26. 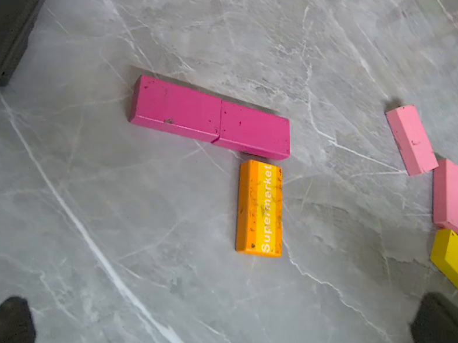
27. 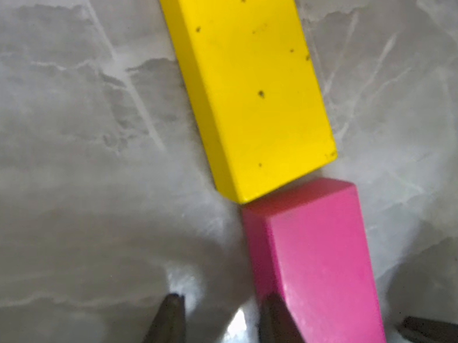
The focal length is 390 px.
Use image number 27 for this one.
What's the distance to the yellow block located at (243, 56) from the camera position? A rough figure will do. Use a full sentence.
The yellow block located at (243, 56) appears at a camera distance of 0.09m.
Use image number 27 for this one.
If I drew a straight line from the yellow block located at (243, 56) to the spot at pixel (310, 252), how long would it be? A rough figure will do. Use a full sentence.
The spot at pixel (310, 252) lies at a distance from the yellow block located at (243, 56) of about 0.05m.
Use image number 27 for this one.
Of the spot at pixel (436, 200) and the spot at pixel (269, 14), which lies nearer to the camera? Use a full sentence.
Weighing the spot at pixel (436, 200) against the spot at pixel (269, 14) for camera distance, the nearer is the spot at pixel (269, 14).
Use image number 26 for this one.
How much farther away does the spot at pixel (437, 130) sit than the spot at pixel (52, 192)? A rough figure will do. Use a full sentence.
Along the optical axis, the spot at pixel (437, 130) is offset behind the spot at pixel (52, 192) by 0.19m.
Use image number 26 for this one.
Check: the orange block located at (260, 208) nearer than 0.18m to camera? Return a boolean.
False
